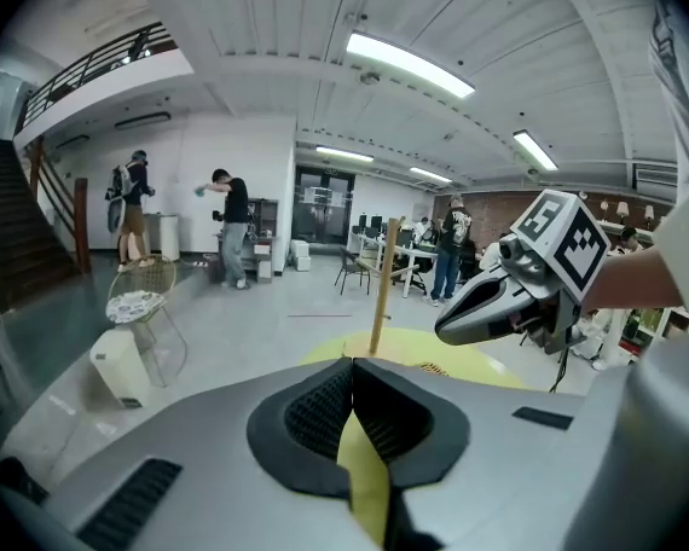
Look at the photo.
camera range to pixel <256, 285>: 262.2 centimeters
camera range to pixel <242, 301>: 210.8 centimeters
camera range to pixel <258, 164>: 251.9 centimeters
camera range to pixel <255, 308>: 200.9 centimeters
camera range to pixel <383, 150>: 350.7 centimeters
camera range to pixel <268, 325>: 173.9 centimeters
